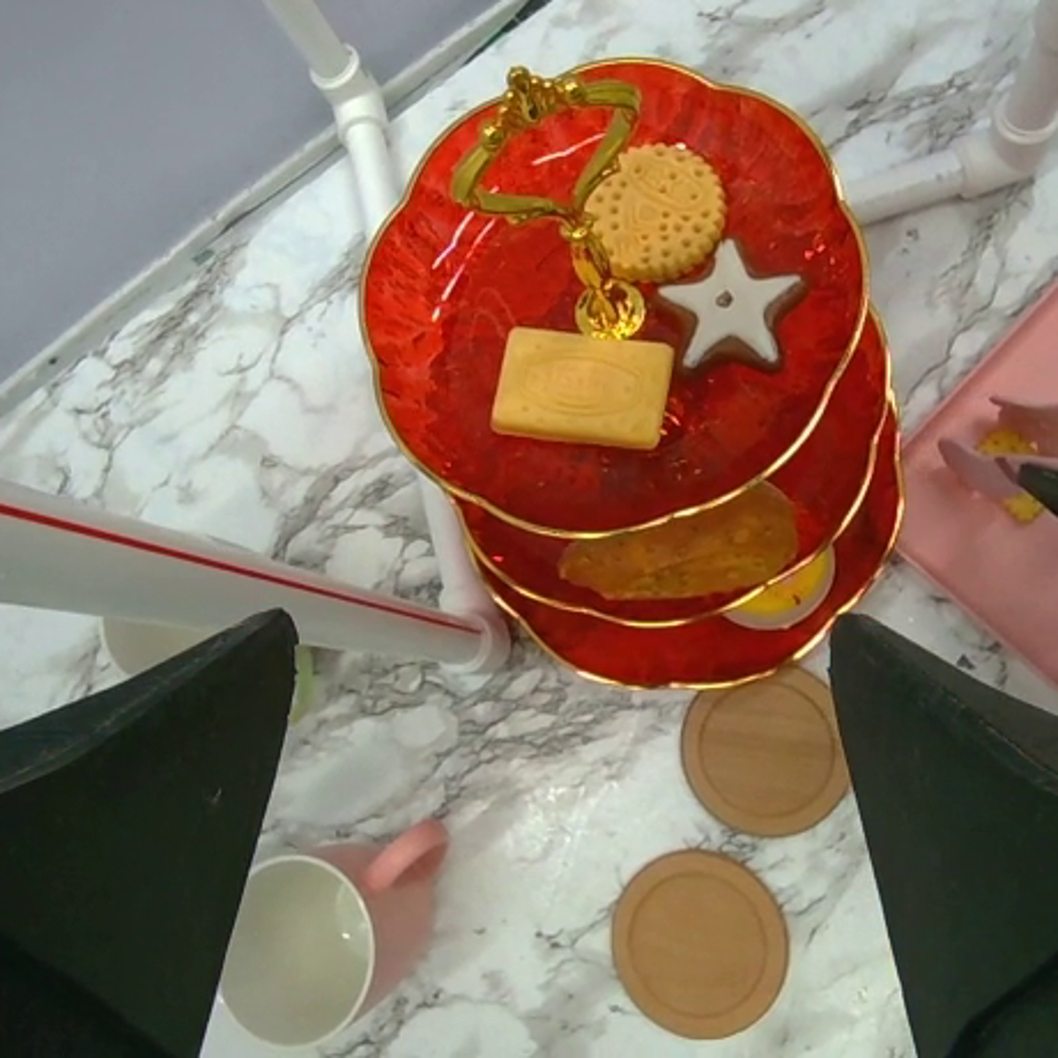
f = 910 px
Input: Seen from the camera, does reaching the round cookie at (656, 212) from its right put the hand between the pink mug and the round cookie?
Output: no
Input: To pass between the round cookie and the pink mug without going around either, which side of the round cookie should the fingers skim past, left or right?
Output: left
